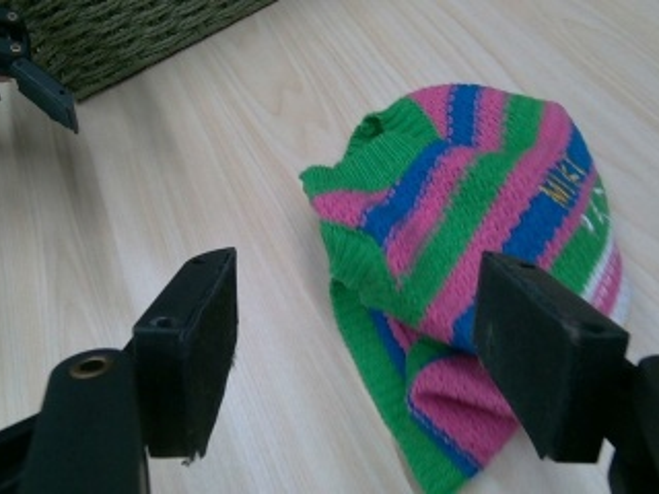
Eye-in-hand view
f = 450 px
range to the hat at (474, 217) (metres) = 0.19
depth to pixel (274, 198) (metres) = 0.27
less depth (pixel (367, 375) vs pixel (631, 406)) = pixel (631, 406)
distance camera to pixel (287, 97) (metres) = 0.30
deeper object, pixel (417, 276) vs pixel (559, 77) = pixel (559, 77)
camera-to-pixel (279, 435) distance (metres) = 0.21
